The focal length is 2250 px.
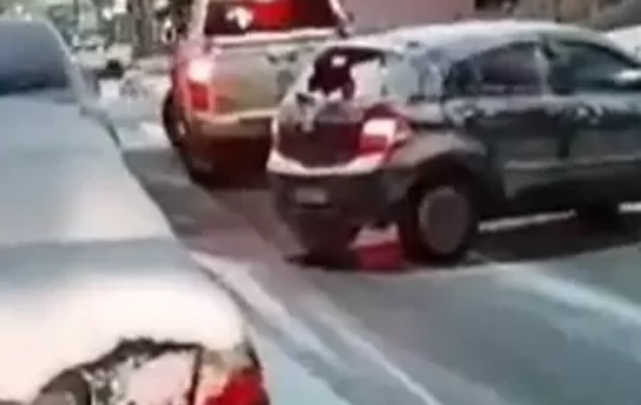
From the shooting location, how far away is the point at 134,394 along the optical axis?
6.30 m

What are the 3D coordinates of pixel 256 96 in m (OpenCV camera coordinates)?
(-0.60, -1.01, 21.35)

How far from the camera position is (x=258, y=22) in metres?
22.8

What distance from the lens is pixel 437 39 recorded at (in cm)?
1581

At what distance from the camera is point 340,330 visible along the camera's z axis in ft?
43.2

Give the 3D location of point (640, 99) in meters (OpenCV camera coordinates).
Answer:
(2.29, -0.74, 16.10)

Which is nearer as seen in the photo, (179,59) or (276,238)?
(276,238)

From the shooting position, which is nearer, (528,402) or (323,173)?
(528,402)

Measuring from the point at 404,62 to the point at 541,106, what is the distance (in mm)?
1019

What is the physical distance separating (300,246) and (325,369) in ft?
15.5

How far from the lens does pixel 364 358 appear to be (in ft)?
40.1

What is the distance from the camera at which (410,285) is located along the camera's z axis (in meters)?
14.7

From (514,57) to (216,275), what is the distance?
8.51 ft

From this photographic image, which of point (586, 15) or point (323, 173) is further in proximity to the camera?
point (586, 15)

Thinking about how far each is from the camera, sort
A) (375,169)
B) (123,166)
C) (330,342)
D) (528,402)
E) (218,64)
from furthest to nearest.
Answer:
(218,64) > (375,169) > (330,342) > (528,402) > (123,166)

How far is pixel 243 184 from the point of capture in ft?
70.7

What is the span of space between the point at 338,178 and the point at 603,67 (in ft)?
7.13

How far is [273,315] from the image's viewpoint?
13796mm

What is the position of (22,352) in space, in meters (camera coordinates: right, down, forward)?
(-0.81, 0.41, 6.16)

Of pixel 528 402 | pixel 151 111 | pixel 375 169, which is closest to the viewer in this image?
pixel 528 402

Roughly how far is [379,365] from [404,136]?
11.7ft

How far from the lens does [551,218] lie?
17.2m

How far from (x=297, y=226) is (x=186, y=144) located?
6189 millimetres
